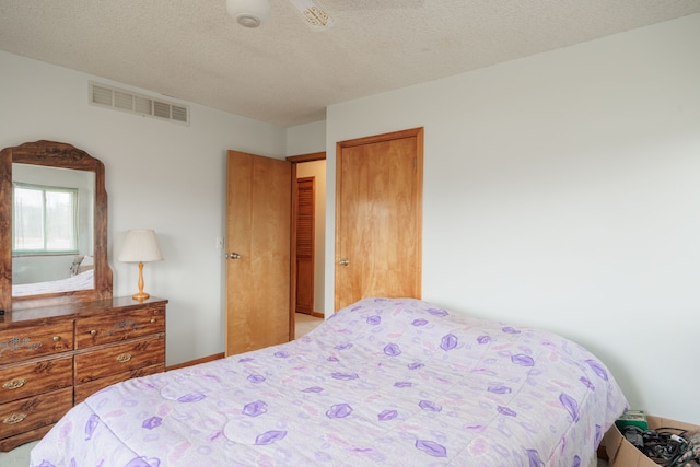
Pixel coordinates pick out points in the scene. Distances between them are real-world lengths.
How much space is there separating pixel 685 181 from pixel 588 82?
2.54 feet

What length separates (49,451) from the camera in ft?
4.65

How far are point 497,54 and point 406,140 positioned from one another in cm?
90

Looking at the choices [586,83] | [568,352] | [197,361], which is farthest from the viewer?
[197,361]

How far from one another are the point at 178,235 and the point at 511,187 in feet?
9.22

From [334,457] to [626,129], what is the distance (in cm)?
235

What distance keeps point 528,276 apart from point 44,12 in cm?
319

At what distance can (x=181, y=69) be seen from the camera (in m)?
2.89

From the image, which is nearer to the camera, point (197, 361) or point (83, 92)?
point (83, 92)

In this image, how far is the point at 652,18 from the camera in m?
2.16

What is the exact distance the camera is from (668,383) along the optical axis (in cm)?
219

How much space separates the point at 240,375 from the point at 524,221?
198cm

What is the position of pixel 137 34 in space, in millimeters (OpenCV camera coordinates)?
(-1257, -1176, 2371)

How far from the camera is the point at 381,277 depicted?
3.34m

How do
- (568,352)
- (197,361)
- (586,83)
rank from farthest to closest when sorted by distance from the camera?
1. (197,361)
2. (586,83)
3. (568,352)

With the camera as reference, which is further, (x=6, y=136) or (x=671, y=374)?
(x=6, y=136)

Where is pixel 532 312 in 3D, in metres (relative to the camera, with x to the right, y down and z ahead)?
(1.18, 0.51, 2.60)

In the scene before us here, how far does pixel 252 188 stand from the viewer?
13.3ft

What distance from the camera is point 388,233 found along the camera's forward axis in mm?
3309

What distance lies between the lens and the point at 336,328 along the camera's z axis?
2588 millimetres

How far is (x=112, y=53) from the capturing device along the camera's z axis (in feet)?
8.66

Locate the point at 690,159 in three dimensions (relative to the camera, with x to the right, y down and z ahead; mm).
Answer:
(1810, -395, 2133)

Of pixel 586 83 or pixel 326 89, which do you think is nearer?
pixel 586 83
